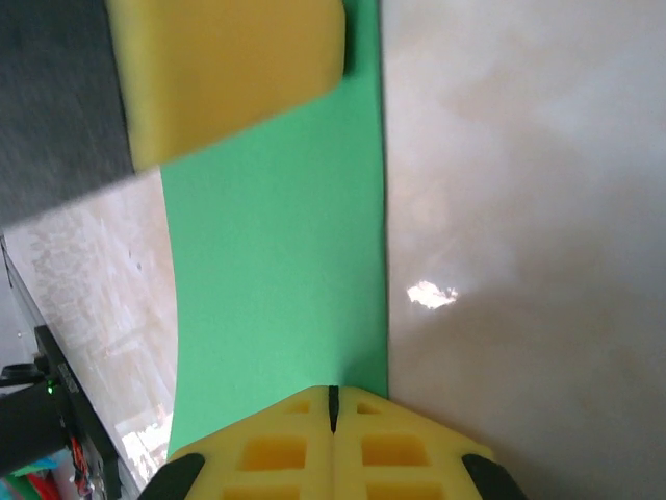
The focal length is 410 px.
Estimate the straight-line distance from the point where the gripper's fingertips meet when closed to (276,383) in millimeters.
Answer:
26

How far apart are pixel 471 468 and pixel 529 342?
0.021 metres

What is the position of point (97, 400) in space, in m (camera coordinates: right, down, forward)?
(-0.179, 0.111, 0.308)

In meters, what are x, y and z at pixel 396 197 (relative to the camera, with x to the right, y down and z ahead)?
(0.011, -0.010, 0.073)

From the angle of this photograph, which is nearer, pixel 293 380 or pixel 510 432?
pixel 510 432

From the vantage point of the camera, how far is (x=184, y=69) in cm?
5.1

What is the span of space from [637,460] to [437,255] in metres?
0.039

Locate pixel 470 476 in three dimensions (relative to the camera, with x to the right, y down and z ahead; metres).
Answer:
(0.020, 0.032, 0.058)

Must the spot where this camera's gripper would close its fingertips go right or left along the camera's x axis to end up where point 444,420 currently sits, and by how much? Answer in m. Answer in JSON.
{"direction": "right", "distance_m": 0.020}

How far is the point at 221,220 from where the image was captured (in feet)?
0.382

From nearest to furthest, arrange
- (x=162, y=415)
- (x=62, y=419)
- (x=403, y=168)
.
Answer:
1. (x=403, y=168)
2. (x=162, y=415)
3. (x=62, y=419)

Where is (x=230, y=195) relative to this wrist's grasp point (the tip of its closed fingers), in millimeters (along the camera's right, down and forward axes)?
(-28, -51, 17)

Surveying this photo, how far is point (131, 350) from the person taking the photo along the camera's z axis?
212 millimetres

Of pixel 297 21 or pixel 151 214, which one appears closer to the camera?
pixel 297 21

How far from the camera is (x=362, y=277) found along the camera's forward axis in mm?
81

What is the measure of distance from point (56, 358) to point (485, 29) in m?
0.446

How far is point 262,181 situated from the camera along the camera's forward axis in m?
0.098

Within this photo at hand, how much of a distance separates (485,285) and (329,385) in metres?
0.043

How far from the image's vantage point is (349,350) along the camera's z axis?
0.292ft

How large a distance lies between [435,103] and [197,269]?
0.316ft

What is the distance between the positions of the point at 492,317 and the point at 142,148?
5.7 cm

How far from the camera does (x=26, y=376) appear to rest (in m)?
0.377

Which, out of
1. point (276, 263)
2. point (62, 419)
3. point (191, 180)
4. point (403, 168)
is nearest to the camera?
point (403, 168)

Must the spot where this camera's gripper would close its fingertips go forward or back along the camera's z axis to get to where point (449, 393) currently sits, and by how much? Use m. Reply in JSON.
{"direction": "back", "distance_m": 0.019}

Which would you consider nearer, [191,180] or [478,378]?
[478,378]

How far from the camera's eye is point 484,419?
0.070 m

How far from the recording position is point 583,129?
0.051 meters
